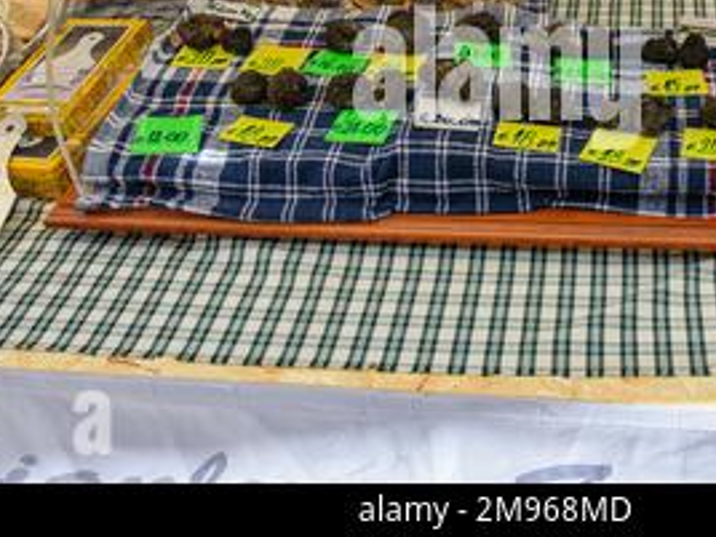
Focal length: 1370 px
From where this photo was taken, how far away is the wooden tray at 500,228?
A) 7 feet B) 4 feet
B
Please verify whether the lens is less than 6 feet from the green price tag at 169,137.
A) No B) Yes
B
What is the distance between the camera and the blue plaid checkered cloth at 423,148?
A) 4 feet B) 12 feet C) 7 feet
A
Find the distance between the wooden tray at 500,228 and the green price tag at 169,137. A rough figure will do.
1 foot
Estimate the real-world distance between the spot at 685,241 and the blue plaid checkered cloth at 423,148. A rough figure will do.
1 foot
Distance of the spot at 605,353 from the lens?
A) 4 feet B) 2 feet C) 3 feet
A
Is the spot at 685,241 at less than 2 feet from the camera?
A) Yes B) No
B
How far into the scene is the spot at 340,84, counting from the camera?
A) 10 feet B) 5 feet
B
